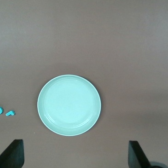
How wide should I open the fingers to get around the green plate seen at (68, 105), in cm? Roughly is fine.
Around 20 cm

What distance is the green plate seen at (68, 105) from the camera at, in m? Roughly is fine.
Around 0.57 m

